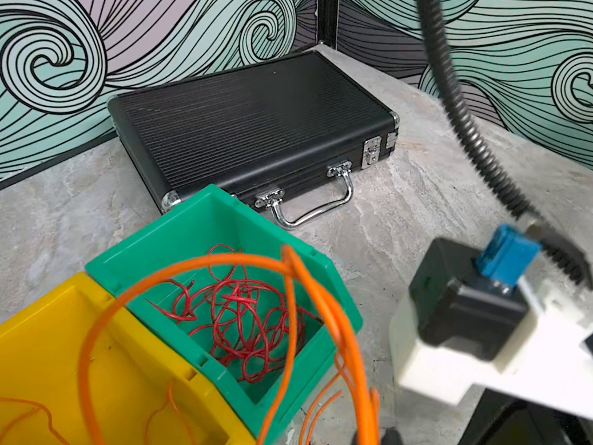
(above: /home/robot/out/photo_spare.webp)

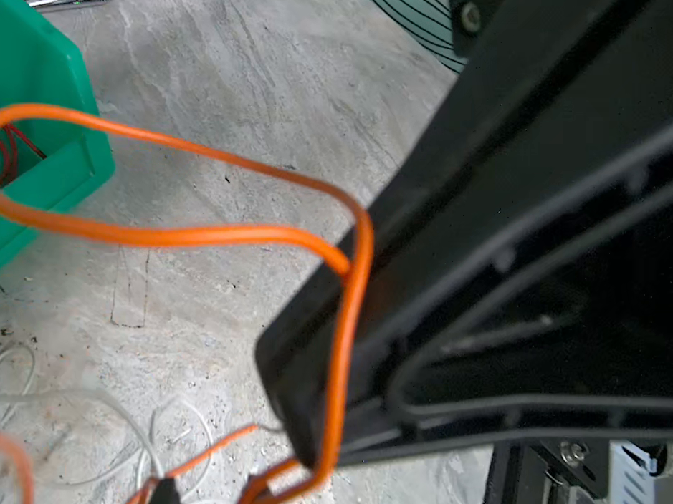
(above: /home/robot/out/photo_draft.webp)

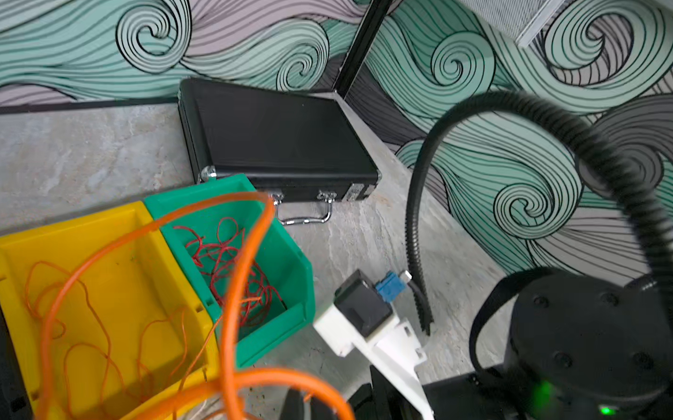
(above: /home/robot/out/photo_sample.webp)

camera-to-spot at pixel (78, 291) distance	11.2 in
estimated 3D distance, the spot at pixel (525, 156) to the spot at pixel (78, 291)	28.9 in
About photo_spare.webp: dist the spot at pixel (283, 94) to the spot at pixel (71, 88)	10.5 in
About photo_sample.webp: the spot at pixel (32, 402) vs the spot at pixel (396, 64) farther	the spot at pixel (396, 64)
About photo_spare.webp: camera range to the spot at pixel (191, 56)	25.6 in
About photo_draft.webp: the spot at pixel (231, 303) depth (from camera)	11.3 in
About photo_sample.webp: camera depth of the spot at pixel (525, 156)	25.6 in
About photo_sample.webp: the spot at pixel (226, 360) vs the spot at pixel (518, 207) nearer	the spot at pixel (226, 360)
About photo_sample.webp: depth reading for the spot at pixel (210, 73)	23.2 in
